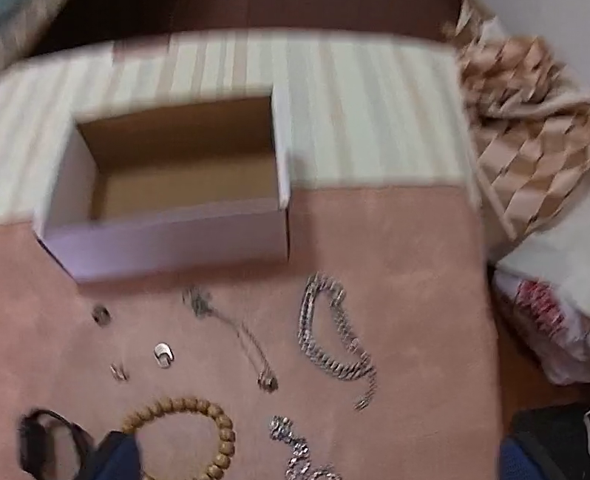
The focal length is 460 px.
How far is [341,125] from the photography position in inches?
16.85

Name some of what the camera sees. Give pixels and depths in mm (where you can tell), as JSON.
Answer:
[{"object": "open white cardboard box", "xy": [175, 199], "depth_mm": 380}, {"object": "small silver chain", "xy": [304, 461]}, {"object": "white bag", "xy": [567, 317], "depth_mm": 592}, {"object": "checked cloth", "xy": [530, 117], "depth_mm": 750}, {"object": "thick silver chain", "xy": [334, 339]}, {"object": "wooden bead bracelet", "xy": [190, 447]}]

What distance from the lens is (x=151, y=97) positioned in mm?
459

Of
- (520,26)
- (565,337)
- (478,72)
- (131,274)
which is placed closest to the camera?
(131,274)

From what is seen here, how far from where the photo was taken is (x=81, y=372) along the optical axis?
304 mm

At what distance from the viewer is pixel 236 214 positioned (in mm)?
294

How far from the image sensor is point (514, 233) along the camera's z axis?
0.70m

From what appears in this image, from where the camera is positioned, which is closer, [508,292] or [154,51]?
[154,51]

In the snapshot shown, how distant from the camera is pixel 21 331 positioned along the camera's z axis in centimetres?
32.2

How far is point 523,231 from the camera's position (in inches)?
27.51

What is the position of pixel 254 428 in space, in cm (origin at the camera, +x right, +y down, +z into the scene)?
(-2.8, 12.4, 28.3)

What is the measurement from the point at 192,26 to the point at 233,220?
1258mm

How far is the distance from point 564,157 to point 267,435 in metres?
0.69

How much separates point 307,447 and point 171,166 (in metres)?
0.27

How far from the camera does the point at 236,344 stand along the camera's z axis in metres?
0.32

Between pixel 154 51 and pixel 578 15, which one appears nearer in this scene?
pixel 154 51

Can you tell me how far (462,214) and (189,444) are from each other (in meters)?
0.28

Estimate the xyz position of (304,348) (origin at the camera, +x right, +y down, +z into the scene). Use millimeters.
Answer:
(7, 76, 312)
